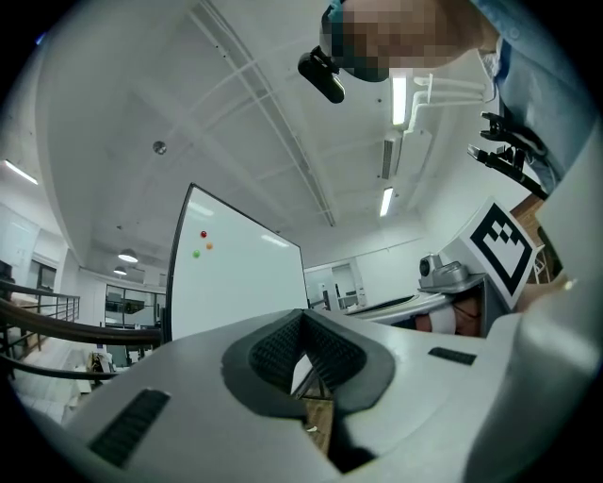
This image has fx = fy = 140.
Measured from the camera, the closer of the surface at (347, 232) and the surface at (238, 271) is the surface at (238, 271).
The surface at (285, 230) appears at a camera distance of 504cm.
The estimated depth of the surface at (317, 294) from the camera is 486cm.
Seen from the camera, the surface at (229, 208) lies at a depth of 77cm.
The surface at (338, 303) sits 469cm from the camera.
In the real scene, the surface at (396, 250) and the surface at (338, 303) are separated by 266cm, point to point.
